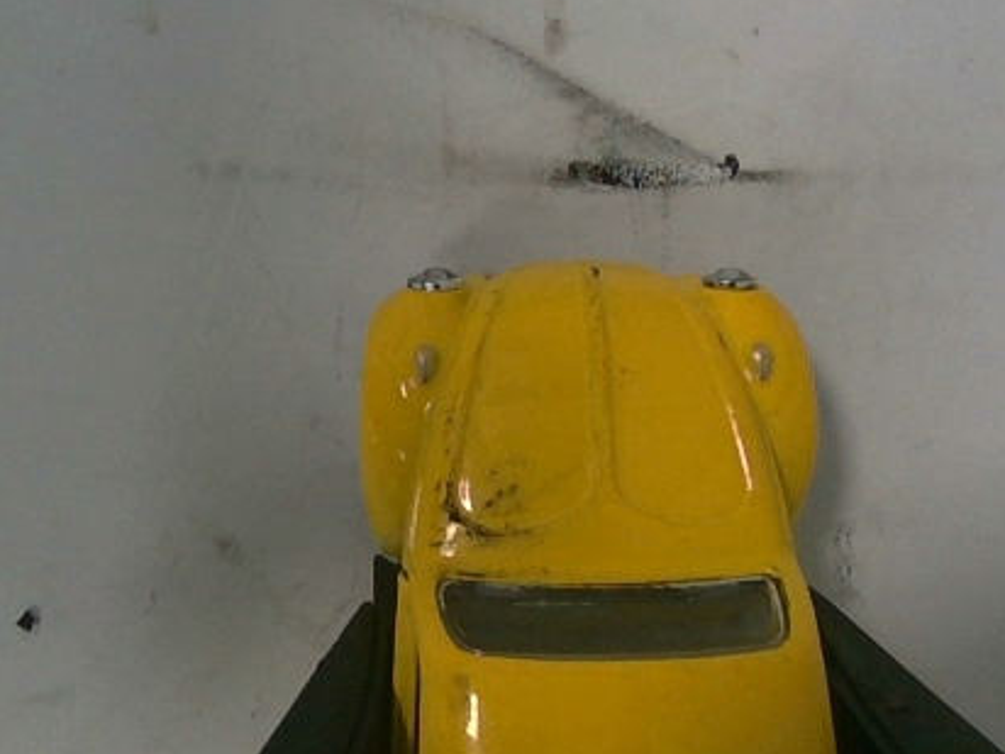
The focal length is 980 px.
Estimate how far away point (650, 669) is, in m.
0.079
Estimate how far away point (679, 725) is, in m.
0.077
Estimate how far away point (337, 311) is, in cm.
11.9
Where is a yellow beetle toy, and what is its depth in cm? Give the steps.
Location: (603, 613)
Endpoints: (397, 629), (814, 614)
Size in the image = sqrt((814 - 397)**2 + (629 - 614)**2) = 417 px
Actual size ~ 3.6 cm
Distance from the camera = focal length * actual size / size in the image = 980 * 3.6 / 417 = 8.5 cm
